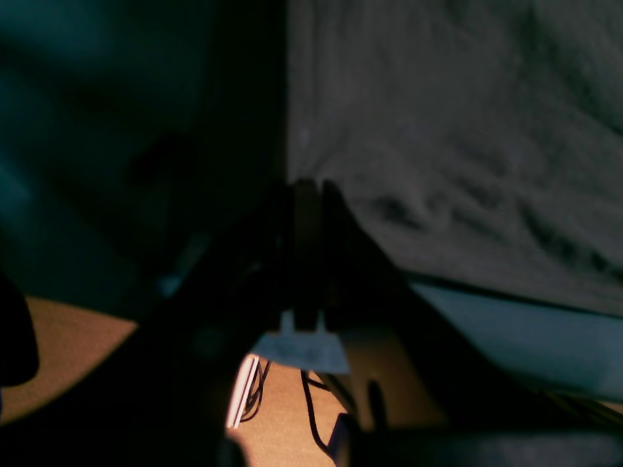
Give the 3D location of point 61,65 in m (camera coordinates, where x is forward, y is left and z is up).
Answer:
(0.107, 0.077, 0.052)

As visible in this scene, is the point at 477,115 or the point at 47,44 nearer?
the point at 47,44

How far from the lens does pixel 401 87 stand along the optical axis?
0.145 metres

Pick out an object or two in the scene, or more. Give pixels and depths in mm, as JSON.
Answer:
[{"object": "T-shirt", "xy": [497, 129], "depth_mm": 162}]

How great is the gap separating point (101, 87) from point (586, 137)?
21.8cm

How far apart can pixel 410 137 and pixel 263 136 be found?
6.2 cm

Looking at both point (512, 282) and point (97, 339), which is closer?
point (512, 282)

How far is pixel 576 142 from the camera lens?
179mm

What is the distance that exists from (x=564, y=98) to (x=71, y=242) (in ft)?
0.725

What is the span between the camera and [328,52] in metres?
0.132

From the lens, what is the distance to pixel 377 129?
14.3cm

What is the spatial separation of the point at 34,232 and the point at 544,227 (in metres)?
0.212

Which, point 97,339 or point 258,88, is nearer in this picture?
point 258,88

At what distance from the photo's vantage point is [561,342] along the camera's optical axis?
0.193 m

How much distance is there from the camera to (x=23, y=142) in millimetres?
106

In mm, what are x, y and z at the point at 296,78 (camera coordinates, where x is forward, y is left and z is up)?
(129, 5, 57)

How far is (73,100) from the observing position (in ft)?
0.358

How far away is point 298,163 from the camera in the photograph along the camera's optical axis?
133mm
